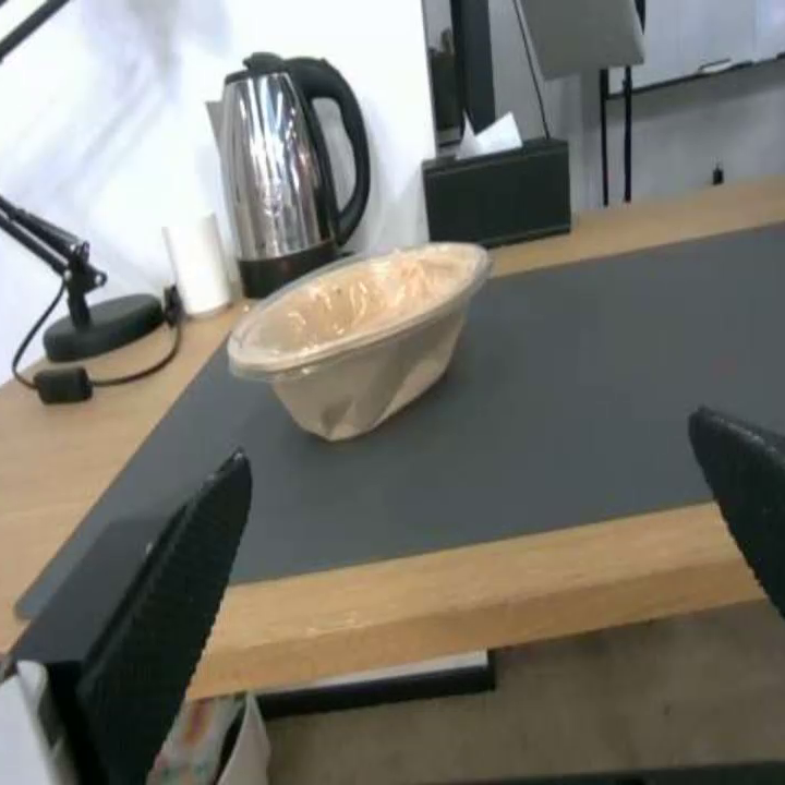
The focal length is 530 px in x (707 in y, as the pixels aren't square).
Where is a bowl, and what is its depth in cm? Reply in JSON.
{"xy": [348, 341], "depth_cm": 30.5}
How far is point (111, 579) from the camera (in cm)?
8.3
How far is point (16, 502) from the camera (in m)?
0.386
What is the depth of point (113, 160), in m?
0.826
